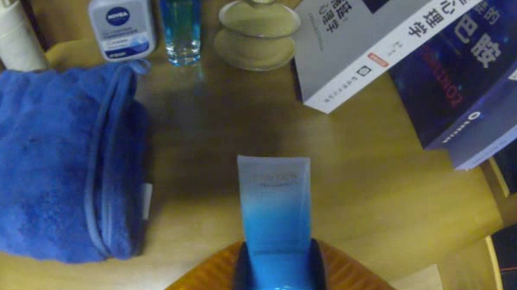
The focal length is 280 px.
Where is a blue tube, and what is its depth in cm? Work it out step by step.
Pixel: (274, 224)
Edge pixels: (245, 243), (311, 241)
Apparent span = √((311 − 245)² + (243 − 241)²) = 66 px
True span ≈ 3.5 cm
Distance from the camera = focal length × true span ÷ apparent span = 280 × 3.5 ÷ 66 = 14.8 cm
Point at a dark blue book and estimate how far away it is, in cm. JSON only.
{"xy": [505, 69], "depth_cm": 16.3}
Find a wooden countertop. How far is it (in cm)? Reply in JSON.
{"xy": [380, 182], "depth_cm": 24.4}
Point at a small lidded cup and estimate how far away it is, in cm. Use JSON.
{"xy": [258, 31], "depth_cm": 24.2}
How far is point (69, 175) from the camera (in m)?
0.139
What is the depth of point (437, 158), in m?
0.270
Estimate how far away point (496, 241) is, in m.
0.244
